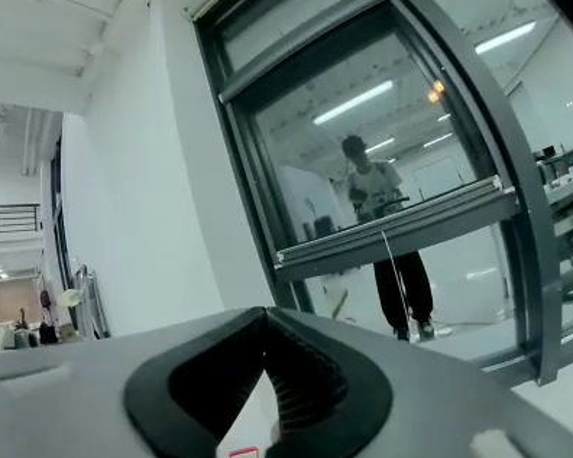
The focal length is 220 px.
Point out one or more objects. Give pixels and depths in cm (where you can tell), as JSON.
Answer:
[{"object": "thin cord", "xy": [395, 279]}, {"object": "grey horizontal bar", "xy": [387, 233], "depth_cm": 60.9}]

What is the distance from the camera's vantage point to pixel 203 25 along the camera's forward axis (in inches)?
33.53

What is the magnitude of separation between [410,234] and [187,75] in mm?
979

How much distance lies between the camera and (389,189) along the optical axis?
644 mm

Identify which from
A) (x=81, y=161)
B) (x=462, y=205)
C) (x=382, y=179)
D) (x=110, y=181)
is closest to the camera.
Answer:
(x=462, y=205)

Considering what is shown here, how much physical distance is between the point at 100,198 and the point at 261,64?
113.0cm

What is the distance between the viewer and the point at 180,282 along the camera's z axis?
68.5 centimetres

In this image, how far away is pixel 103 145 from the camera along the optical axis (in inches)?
37.13

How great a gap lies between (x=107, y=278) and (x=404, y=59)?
1.754 m

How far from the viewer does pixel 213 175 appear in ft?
2.268

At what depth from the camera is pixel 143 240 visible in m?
0.778

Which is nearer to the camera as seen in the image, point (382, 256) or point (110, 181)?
point (382, 256)

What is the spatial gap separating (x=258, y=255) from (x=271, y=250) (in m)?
0.049

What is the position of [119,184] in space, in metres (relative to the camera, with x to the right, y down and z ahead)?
(-0.793, -0.199, 0.855)

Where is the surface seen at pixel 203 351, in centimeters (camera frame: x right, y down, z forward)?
(-2.8, 4.4, 6.9)

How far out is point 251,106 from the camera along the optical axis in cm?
80.6

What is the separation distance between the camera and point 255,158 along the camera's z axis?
800 millimetres

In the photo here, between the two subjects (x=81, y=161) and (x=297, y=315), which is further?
(x=81, y=161)
